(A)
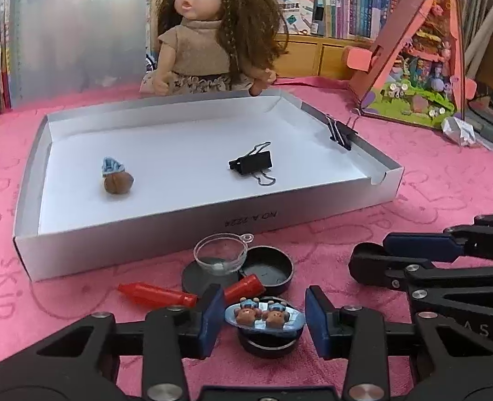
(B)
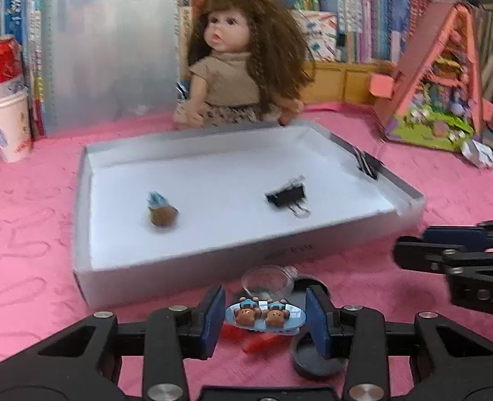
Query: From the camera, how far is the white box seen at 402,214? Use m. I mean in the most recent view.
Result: about 0.282 m
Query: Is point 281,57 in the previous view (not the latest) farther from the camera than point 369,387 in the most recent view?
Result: yes
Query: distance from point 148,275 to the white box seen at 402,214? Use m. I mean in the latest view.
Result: about 0.217 m
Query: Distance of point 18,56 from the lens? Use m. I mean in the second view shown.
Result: about 0.378 m
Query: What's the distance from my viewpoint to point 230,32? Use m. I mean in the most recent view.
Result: about 0.434 m
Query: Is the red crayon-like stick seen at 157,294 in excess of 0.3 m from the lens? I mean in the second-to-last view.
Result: no
